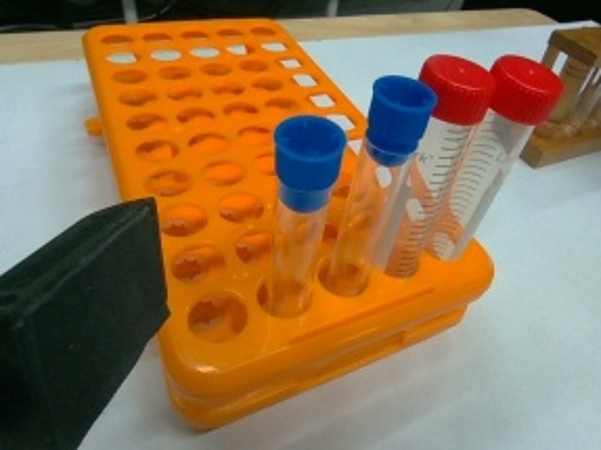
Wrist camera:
To bring the blue-capped tube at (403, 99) to the middle of the view, should the image content be dragged left or right? left
In pixel coordinates, is x of the blue cap at (310, 139) minus x of the blue-capped tube positive or negative? negative
